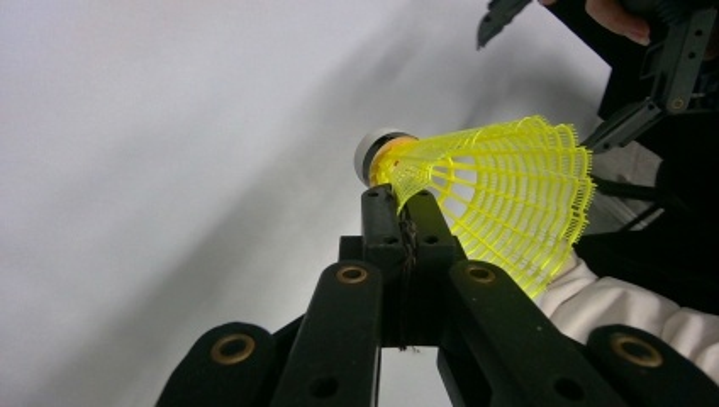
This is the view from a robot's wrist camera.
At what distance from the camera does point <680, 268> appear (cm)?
37.8 centimetres
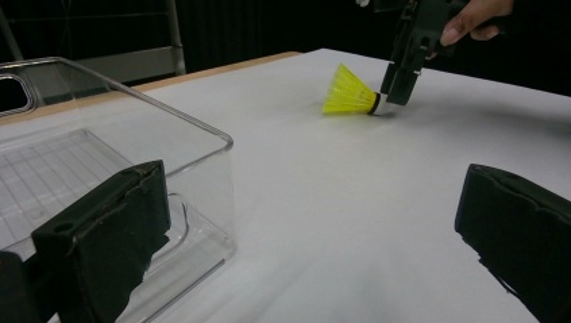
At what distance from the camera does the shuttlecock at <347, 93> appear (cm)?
36.0 centimetres
